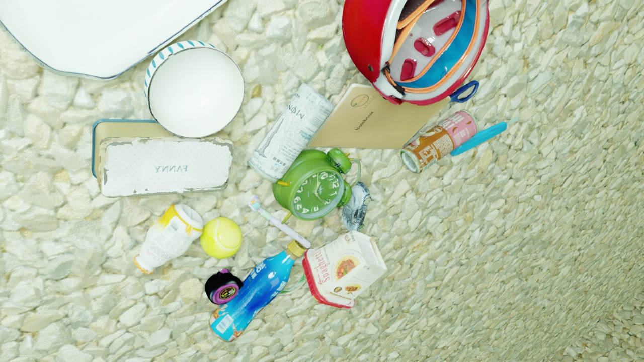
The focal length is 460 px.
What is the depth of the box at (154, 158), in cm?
60.1
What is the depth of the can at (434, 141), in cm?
86.9
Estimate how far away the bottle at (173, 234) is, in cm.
67.4
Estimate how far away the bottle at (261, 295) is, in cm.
83.7
